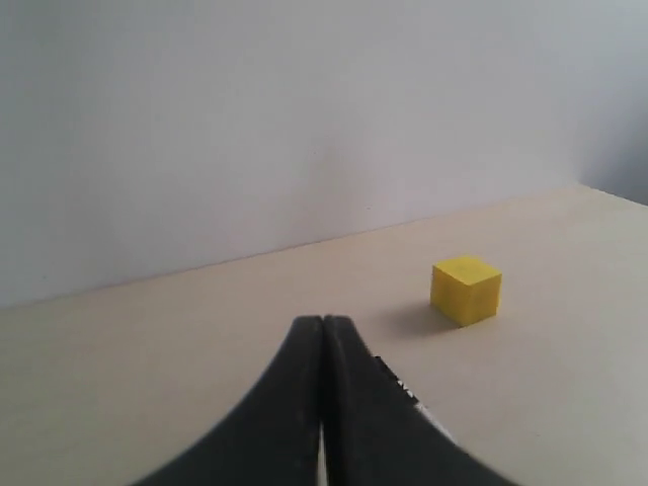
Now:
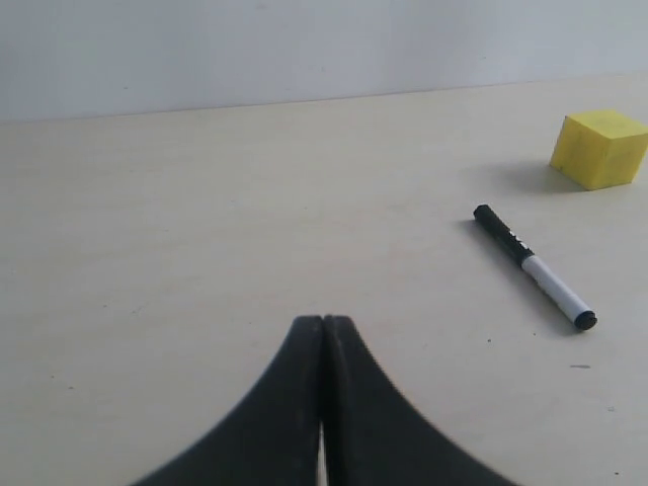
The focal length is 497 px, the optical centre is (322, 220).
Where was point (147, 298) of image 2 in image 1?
out of view
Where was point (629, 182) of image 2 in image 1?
[494, 314]
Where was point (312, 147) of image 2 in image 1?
[225, 312]
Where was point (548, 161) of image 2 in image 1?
[428, 301]
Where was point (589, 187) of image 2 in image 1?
[463, 324]
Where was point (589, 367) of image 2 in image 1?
out of view
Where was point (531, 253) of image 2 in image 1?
[416, 401]
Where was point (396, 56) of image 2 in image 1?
[295, 215]
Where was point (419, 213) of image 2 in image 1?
hidden
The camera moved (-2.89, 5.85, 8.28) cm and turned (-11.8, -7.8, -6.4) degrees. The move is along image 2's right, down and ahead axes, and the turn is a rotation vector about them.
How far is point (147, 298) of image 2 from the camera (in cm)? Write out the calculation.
In image 1: out of view, so can't triangulate
Depth ≈ 36.8 cm
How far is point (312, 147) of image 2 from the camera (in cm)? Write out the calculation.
In image 1: (225, 312)
Lens distortion: small
Without the rotation = (225, 312) rotated by (11.8, 7.8, 6.4) degrees = (291, 201)
Disparity in y = 201 − 147 = 54 px
Pixels from centre = 201 − 220 = -19 px
Depth = (focal length × move down − pixels from centre × move ahead) / disparity = (497 × 5.85 − (-19) × 8.28) / 54 = (2907.45 − (-157.32)) / 54 = 3064.77 / 54 = 56.8 cm
